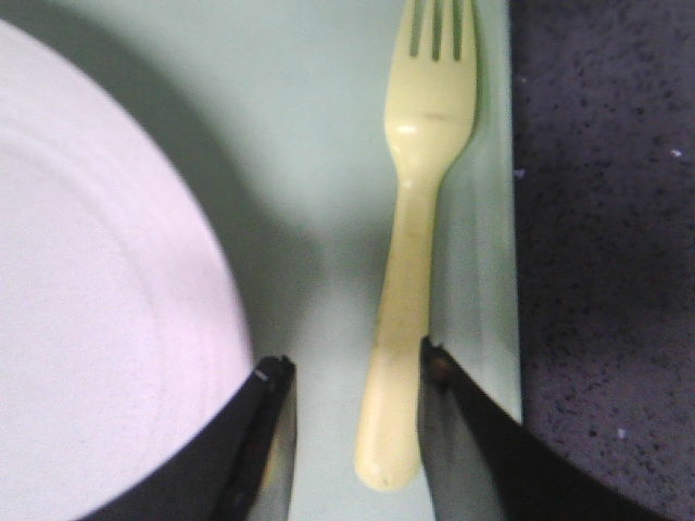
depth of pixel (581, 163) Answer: 0.164 m
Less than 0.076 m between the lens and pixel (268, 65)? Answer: no
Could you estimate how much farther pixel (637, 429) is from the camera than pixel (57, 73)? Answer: 0.032 m
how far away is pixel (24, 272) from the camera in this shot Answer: 0.178 m
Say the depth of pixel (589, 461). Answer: 0.176 m
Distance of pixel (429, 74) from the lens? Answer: 0.155 m
